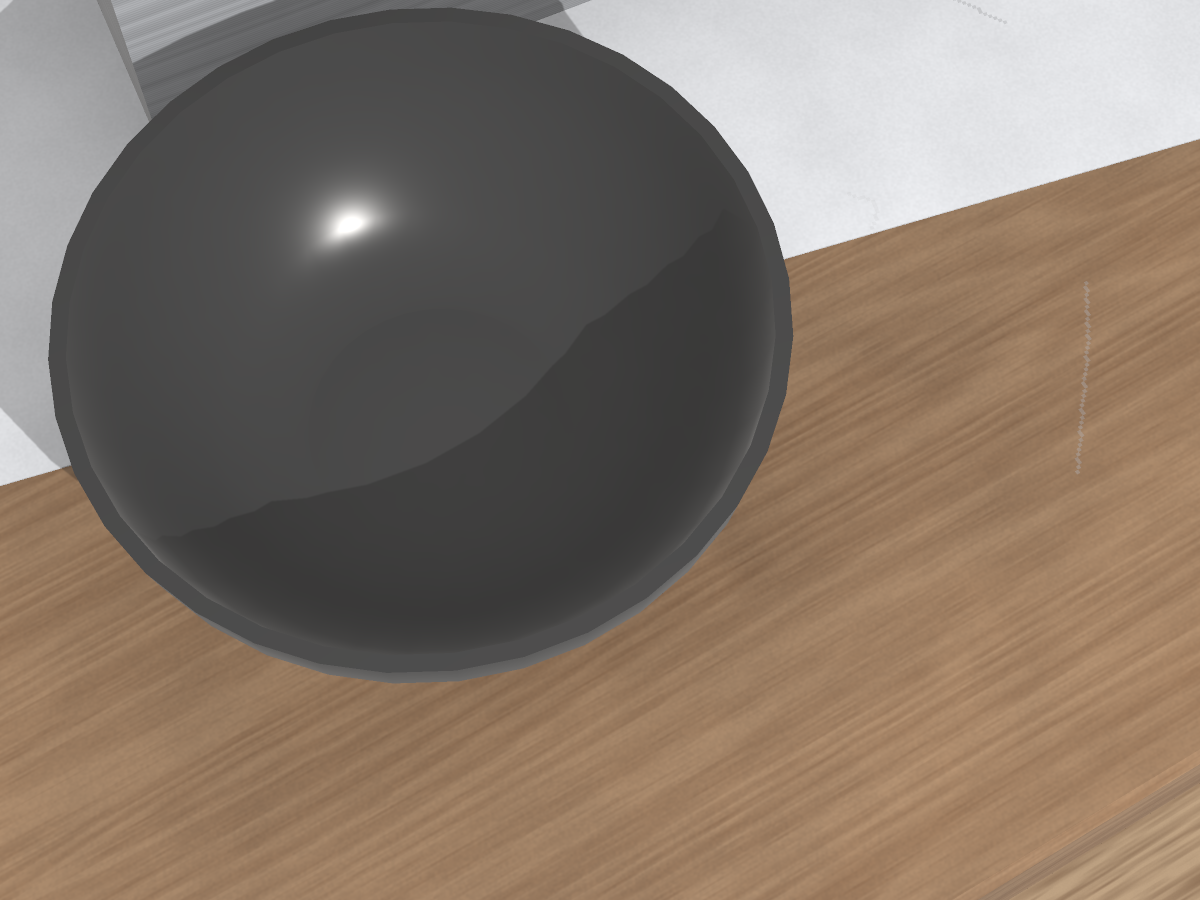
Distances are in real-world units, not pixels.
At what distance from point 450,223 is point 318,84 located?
0.125 ft

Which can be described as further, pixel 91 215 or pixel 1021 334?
pixel 1021 334

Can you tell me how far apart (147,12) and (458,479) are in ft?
0.335

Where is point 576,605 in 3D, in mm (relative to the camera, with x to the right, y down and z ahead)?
(-4, 27, 405)

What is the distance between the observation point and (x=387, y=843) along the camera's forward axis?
40.7 centimetres

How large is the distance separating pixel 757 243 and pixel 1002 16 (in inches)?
4.17

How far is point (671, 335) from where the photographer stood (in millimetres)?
430

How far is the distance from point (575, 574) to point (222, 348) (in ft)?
0.263

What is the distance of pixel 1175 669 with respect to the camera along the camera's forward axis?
419 millimetres

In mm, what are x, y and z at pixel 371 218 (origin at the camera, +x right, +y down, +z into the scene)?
(-44, -44, 444)

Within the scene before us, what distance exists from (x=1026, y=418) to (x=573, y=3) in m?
0.127

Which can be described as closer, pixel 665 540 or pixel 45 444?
pixel 665 540

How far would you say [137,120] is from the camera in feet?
1.532

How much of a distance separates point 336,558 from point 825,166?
127mm

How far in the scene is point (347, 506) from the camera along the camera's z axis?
1.405 feet

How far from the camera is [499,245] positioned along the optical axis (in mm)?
446

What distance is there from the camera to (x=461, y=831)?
40.8 cm

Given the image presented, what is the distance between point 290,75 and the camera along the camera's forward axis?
423 millimetres

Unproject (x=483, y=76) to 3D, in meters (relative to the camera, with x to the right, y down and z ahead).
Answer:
(-0.022, -0.069, 0.430)

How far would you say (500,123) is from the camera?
43.6 centimetres
